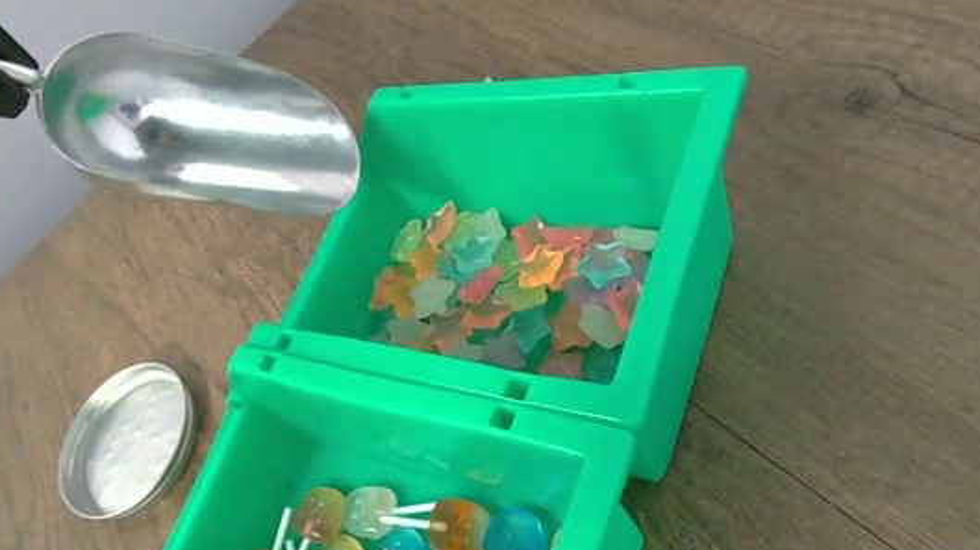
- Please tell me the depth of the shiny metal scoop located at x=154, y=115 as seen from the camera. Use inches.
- 10.4 inches
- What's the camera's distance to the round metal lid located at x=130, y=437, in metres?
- 0.380 metres
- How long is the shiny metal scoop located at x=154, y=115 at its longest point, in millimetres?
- 121 millimetres
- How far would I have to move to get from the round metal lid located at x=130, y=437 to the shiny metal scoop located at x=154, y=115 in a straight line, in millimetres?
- 183 millimetres
